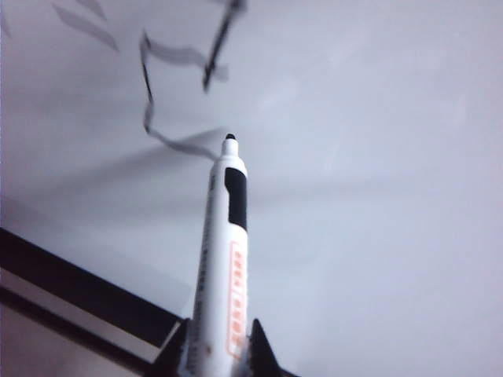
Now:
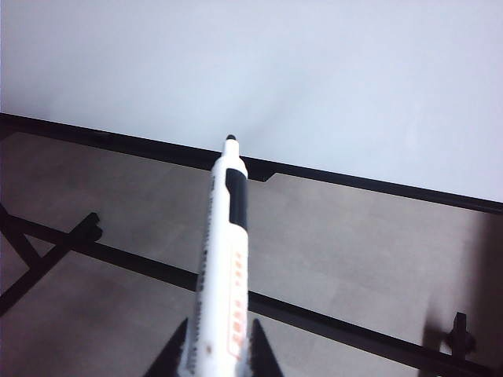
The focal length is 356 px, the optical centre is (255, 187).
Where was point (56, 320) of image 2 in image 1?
out of view
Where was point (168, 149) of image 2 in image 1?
[40, 255]
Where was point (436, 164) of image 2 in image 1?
out of view
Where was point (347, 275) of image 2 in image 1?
hidden
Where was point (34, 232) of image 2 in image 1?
out of view
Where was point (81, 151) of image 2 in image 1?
out of view
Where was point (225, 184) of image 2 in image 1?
moved
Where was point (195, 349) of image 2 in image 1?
on the gripper
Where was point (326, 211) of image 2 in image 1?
hidden
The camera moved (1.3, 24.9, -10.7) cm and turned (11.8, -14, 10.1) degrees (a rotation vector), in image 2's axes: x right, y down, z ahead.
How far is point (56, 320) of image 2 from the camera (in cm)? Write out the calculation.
In image 1: out of view, so can't triangulate
Depth ≈ 109.7 cm
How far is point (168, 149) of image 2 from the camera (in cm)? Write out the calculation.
In image 1: (40, 255)
Lens distortion: small
Corrected for the turn = (40, 255) rotated by (-11.8, 14, -10.1) degrees = (155, 352)
Disparity in y = 352 - 149 = 203 px
Pixels from centre = 352 - 187 = 165 px
Depth = (focal length × move down - pixels from centre × move ahead) / disparity = (356 × 24.9 - 165 × (-10.7)) / 203 = (8864.4 - (-1765.5)) / 203 = 10629.9 / 203 = 52.4 cm
